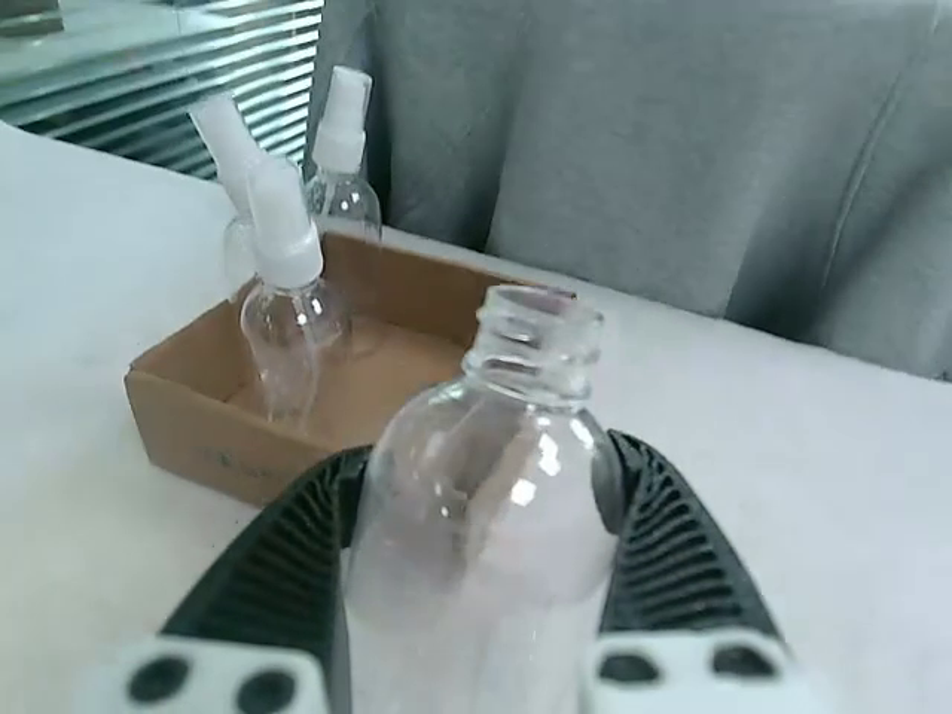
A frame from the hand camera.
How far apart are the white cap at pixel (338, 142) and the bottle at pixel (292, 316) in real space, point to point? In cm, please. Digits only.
10.3
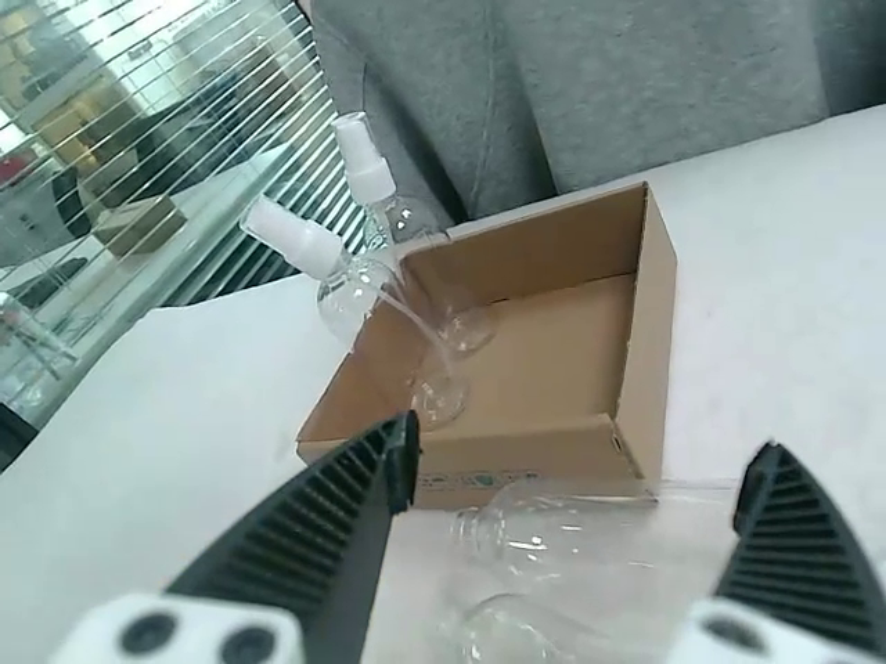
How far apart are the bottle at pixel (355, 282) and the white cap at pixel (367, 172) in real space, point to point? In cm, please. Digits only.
5.8
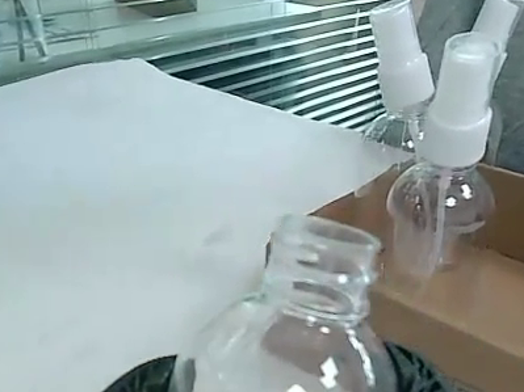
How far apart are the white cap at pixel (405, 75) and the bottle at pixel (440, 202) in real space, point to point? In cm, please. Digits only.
6.8
